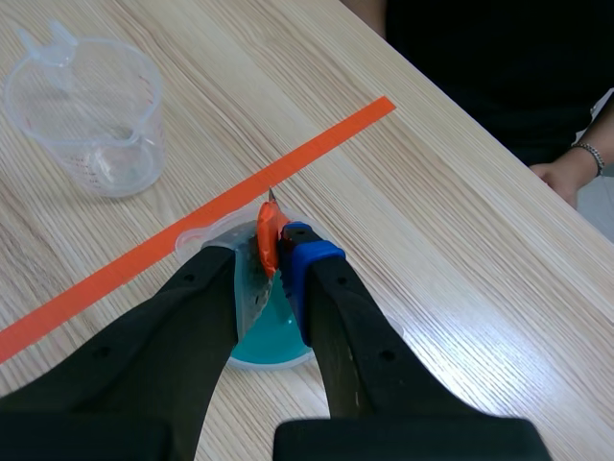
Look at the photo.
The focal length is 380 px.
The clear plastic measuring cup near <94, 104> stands 0.086 m high.
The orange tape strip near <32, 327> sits 0.259 m from the camera.
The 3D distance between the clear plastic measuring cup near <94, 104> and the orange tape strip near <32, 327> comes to 0.182 m.
